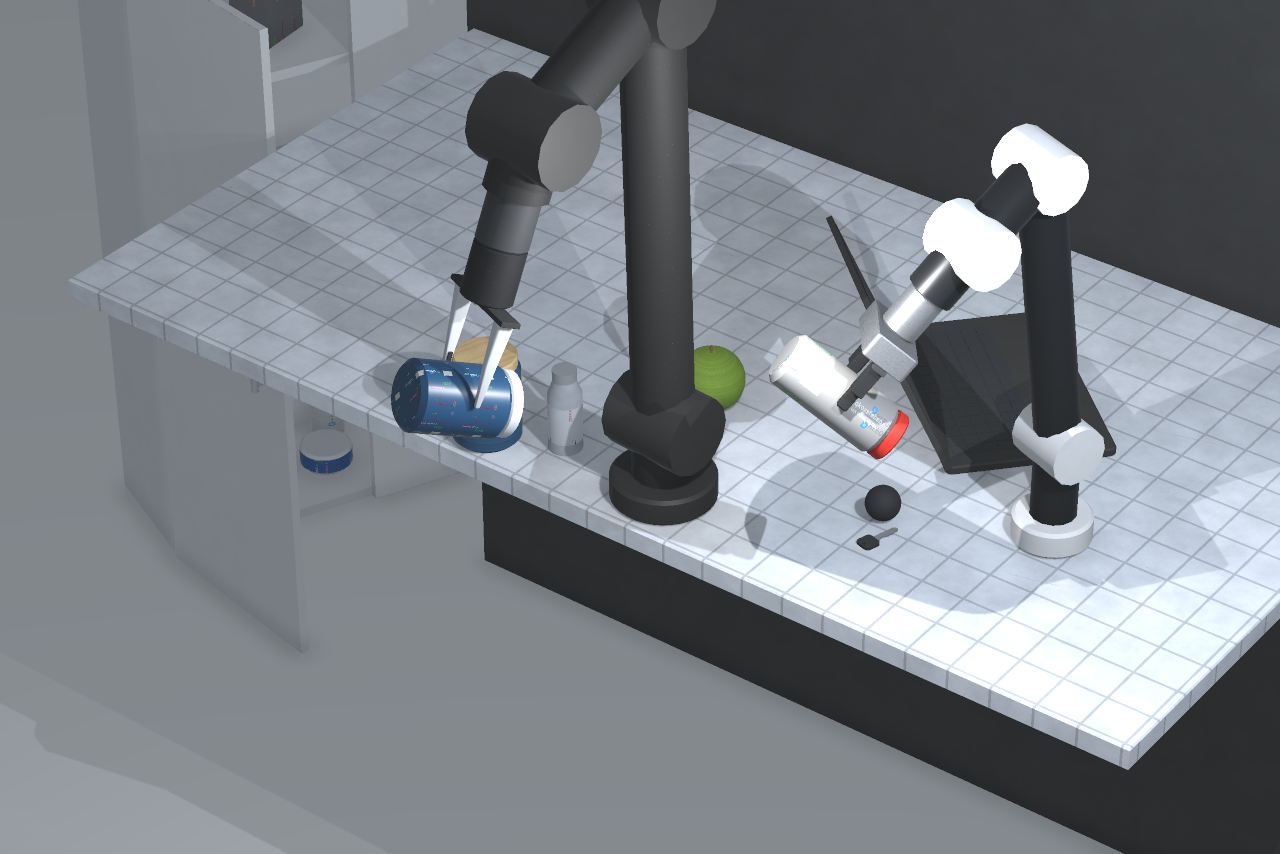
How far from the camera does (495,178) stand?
13.231 feet

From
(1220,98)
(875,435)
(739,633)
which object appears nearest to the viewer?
(875,435)

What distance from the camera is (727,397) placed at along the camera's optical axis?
4625mm

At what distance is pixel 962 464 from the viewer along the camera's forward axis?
14.930 feet

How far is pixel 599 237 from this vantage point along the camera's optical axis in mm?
4992

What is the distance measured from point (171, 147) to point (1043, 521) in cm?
165.8

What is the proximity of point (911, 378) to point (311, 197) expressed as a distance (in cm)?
90.2

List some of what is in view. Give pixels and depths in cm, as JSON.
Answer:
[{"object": "ball", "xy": [882, 502], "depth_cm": 445.0}, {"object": "jar", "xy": [452, 400], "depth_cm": 409.7}]

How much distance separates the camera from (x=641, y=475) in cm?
447.2

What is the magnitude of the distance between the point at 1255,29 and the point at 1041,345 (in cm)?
60.7

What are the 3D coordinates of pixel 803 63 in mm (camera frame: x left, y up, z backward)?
(-217, 483, -5096)

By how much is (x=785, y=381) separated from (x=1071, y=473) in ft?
1.400

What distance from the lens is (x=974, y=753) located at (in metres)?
5.521

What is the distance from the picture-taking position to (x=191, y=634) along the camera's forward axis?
5.848m

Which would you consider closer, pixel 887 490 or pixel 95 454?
pixel 887 490

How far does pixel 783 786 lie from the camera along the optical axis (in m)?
5.551

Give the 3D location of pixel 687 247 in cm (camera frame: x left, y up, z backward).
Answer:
(-5.3, 20.1, -429.7)

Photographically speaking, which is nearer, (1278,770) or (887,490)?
(887,490)
